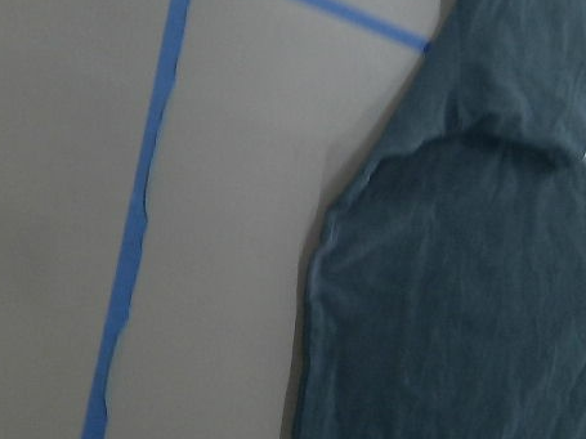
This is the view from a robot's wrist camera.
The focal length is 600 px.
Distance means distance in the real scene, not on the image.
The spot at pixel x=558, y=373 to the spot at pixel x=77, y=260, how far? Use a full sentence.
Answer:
Taking depth into account, the spot at pixel x=558, y=373 and the spot at pixel x=77, y=260 are 11.3 inches apart.
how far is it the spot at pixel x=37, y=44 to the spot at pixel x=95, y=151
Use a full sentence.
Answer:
The estimated distance from the spot at pixel x=95, y=151 to the spot at pixel x=37, y=44 is 1.9 inches.
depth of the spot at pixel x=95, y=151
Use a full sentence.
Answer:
The spot at pixel x=95, y=151 has a depth from the camera of 10.1 inches.
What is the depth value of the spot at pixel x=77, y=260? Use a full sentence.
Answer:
The spot at pixel x=77, y=260 is at a depth of 9.9 inches.
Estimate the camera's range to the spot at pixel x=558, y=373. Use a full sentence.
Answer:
Relative to the camera, the spot at pixel x=558, y=373 sits at a depth of 14.1 inches.
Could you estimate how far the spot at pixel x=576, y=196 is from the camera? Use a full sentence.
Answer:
Relative to the camera, the spot at pixel x=576, y=196 sits at a depth of 14.9 inches.
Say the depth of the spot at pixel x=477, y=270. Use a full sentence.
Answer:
The range from the camera to the spot at pixel x=477, y=270 is 13.3 inches.
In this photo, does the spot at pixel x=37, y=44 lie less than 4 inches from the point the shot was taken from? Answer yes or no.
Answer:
no
